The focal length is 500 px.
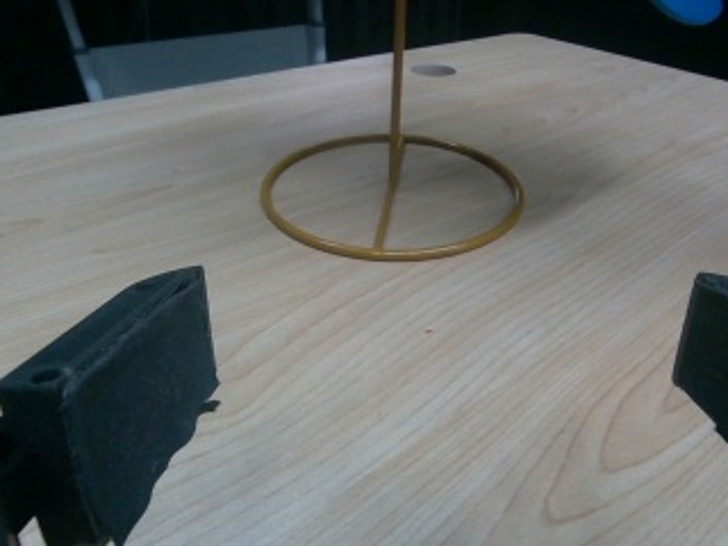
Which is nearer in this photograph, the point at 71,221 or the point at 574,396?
the point at 574,396

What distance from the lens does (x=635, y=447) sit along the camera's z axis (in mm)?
160

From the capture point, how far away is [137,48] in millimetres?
1516

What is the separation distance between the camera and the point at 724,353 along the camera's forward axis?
7.6 centimetres

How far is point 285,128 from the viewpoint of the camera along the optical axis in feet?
1.293

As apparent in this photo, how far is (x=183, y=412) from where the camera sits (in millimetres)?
82

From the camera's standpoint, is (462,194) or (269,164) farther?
(269,164)

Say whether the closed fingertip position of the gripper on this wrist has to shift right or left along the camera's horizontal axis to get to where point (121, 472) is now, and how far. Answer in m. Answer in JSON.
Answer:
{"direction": "left", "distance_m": 0.049}

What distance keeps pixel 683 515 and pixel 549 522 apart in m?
0.042

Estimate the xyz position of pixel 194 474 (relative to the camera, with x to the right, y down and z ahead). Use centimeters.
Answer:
(-5.3, 6.3, 15.9)

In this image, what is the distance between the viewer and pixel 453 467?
15.7 cm

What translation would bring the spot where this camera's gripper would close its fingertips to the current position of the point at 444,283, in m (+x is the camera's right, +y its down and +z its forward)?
(0.021, -0.003, 0.122)

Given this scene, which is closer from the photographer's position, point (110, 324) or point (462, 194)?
point (110, 324)

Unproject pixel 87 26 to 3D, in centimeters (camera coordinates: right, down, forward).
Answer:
(-78.1, -70.1, 145.0)

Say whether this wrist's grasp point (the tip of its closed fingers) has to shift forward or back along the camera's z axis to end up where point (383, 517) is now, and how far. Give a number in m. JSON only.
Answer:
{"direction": "forward", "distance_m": 0.033}

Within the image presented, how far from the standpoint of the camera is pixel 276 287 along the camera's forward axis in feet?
0.766

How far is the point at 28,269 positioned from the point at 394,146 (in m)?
0.200

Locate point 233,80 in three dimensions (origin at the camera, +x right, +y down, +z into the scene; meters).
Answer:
(-0.128, -0.189, 0.494)

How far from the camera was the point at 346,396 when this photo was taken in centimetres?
18.1

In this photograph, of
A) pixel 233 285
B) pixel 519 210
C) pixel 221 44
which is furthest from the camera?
pixel 221 44

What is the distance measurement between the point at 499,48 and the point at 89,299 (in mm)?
572

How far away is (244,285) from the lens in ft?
0.774

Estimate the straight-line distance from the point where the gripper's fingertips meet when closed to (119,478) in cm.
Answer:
7.0

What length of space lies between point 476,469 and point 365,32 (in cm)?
251.4

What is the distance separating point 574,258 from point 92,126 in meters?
0.369

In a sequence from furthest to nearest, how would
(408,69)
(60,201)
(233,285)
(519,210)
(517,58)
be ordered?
(517,58), (408,69), (60,201), (519,210), (233,285)
